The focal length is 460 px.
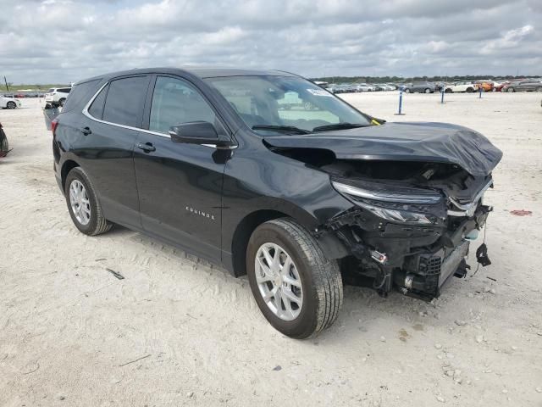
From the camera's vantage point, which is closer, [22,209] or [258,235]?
[258,235]

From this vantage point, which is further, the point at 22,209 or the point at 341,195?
the point at 22,209

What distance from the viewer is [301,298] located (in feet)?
10.1

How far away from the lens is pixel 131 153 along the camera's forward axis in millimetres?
4227

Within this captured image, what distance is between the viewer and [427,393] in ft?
8.90

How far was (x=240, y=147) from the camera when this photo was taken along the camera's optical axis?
3373 mm

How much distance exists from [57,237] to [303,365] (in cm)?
361

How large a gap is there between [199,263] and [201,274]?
10.2 inches

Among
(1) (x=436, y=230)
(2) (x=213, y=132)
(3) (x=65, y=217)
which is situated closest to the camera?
(1) (x=436, y=230)

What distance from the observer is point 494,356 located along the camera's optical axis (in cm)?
304

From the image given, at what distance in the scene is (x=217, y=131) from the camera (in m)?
3.47

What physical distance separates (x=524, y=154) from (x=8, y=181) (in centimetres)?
1038

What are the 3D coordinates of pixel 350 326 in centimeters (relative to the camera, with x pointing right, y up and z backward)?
(59, -91, -343)

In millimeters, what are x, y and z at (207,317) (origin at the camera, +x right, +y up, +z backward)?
(-486, -878, -3564)

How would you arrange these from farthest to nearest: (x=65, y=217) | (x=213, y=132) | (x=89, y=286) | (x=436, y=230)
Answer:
(x=65, y=217), (x=89, y=286), (x=213, y=132), (x=436, y=230)

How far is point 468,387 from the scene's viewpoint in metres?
2.75

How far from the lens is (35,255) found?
15.7 feet

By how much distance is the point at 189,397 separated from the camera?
8.85 ft

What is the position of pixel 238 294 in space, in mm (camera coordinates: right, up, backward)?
(-276, -769, -3908)

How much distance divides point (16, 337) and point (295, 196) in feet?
7.34

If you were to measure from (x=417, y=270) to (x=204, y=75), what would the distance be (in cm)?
229

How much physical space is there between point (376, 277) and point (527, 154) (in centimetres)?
865
